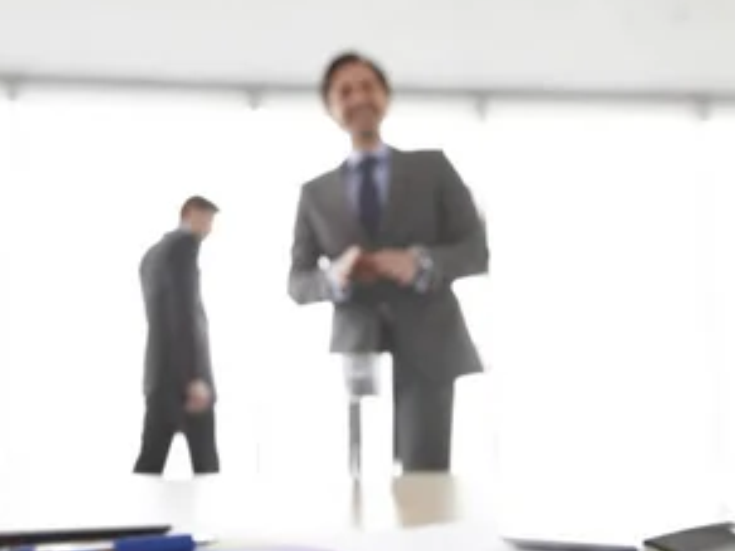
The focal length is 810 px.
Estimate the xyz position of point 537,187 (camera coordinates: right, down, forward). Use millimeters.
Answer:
(1039, -532, 5286)

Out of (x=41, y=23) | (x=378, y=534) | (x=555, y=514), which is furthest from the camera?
(x=41, y=23)

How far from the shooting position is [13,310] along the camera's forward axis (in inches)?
174

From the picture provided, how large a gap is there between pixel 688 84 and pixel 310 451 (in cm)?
310

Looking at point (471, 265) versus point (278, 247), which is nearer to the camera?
point (471, 265)

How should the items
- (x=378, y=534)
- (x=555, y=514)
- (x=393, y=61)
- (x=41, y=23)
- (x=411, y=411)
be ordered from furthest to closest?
(x=393, y=61)
(x=41, y=23)
(x=411, y=411)
(x=555, y=514)
(x=378, y=534)

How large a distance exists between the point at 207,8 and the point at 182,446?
2.13 meters

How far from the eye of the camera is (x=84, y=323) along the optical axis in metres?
4.51

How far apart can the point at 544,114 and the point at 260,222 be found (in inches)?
74.3

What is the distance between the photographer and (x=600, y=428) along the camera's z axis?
5.23 metres

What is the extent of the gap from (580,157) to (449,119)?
34.5 inches

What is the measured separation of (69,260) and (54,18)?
4.35 feet

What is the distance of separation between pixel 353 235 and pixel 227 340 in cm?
317

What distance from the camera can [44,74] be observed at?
4.43m

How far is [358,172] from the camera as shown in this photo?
165 centimetres

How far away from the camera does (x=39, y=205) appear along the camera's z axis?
4.54 m

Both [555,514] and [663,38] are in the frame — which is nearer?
[555,514]

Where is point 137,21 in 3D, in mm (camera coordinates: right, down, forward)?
(-1131, -1231, 3997)

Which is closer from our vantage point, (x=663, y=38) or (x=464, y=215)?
(x=464, y=215)

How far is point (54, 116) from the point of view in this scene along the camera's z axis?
461 cm

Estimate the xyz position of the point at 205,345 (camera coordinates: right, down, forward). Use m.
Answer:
(-0.60, 0.26, 2.93)

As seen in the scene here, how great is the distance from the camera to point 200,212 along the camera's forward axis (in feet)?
10.0

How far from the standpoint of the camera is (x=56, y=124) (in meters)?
4.62
